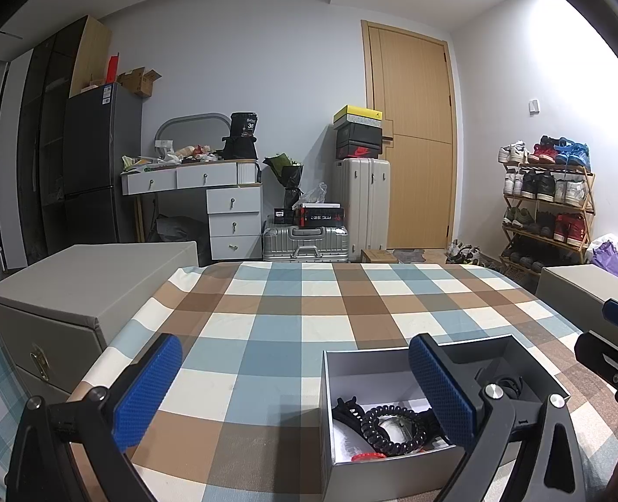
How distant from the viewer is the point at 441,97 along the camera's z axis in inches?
77.21

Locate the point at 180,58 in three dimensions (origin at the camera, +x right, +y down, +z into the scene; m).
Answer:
(-1.037, -1.634, 1.611)

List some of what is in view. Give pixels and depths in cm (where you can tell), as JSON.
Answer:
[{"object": "dresser", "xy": [217, 199], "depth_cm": 157.0}, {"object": "checked tablecloth", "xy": [295, 312], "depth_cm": 38.8}, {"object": "black coiled hair tie", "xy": [394, 429]}, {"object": "closed grey case", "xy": [77, 302], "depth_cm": 26.8}, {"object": "open grey box", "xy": [385, 481], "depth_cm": 11.7}, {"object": "shoe rack", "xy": [545, 208]}]

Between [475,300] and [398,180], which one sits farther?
[398,180]

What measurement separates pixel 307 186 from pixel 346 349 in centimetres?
188.2

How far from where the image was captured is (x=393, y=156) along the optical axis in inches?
82.30

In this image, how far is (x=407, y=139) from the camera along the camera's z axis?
2.05 metres

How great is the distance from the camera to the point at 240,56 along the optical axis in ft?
5.54

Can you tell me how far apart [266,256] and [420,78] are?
6.790 feet

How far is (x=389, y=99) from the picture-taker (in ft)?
6.36

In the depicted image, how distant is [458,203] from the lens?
2.24m

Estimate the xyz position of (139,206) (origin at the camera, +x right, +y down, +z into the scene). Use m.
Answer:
(-1.223, -0.333, 1.636)

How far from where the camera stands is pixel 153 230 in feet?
5.61

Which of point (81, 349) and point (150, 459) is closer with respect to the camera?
point (150, 459)

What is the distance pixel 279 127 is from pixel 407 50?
143.4 cm

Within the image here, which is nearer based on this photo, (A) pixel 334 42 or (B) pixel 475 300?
(B) pixel 475 300

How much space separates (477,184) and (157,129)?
2.75 m

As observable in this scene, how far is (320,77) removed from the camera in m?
1.82
